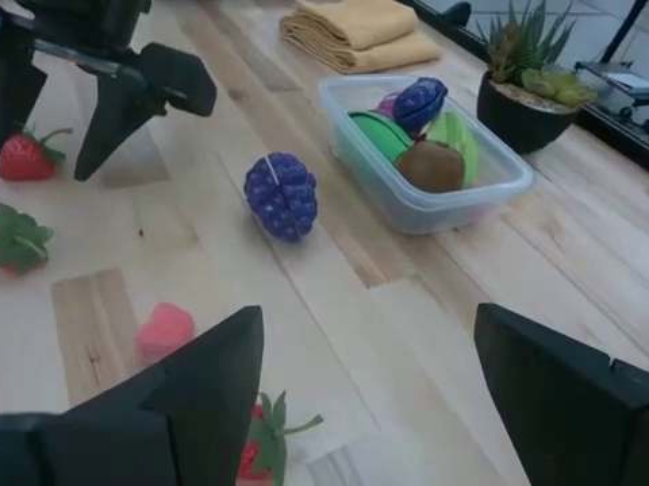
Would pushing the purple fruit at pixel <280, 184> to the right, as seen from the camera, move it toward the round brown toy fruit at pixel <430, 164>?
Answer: yes
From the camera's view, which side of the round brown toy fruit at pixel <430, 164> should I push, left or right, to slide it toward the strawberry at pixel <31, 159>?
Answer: right
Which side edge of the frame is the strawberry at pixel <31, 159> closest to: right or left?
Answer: left
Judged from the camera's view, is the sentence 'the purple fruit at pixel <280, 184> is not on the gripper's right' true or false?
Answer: true
